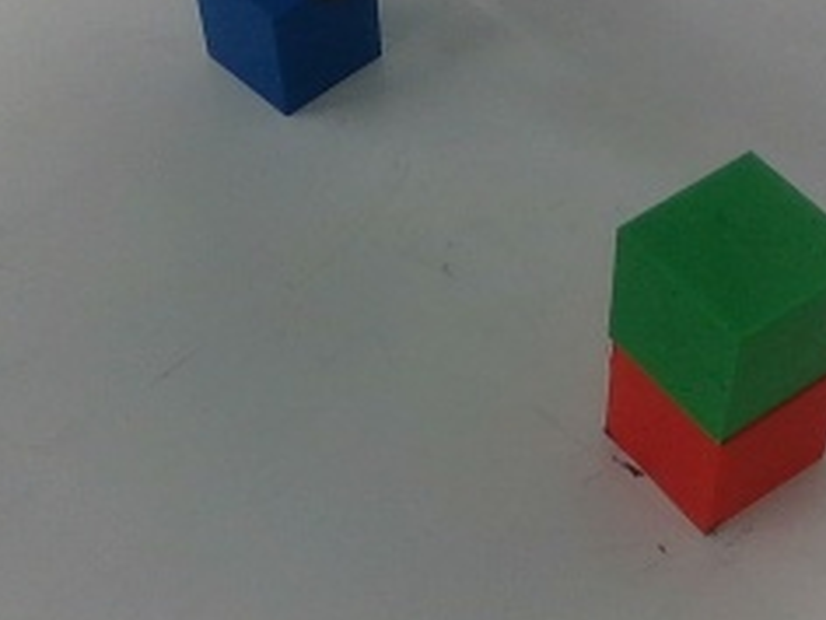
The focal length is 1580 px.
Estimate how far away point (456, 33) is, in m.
0.629
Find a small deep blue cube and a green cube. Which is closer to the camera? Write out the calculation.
Small deep blue cube: at (292, 40), depth ≈ 58.4 cm
Green cube: at (743, 274), depth ≈ 42.3 cm
Depths: 42.3 < 58.4
Closer to the camera: green cube
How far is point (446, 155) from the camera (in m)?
0.590
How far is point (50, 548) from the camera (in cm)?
50.0
